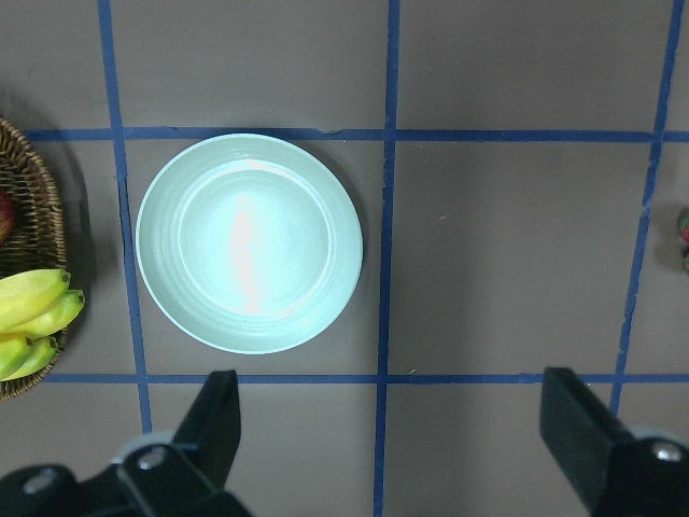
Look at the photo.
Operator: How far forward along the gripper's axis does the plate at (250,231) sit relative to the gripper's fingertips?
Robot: 0.30 metres
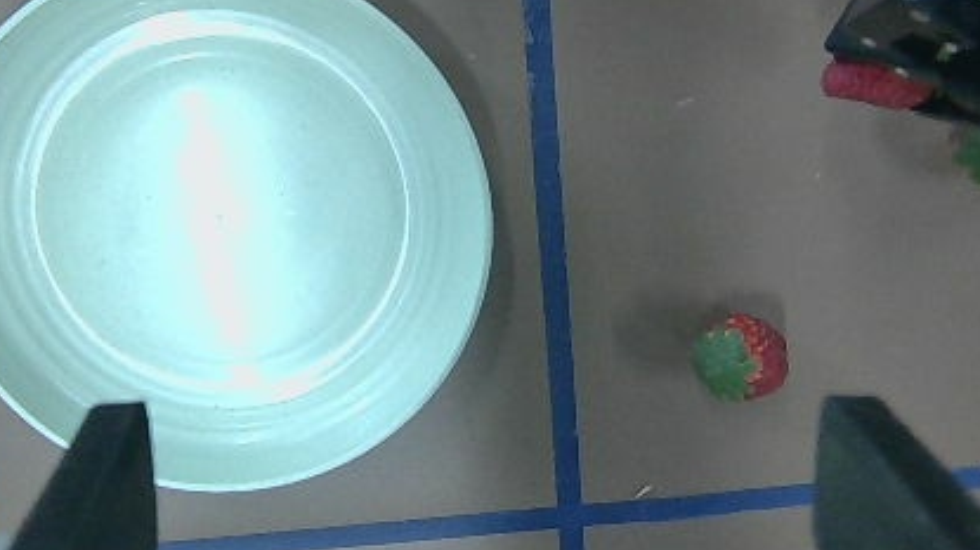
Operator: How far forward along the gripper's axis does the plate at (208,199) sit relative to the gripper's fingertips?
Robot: 0.24 metres
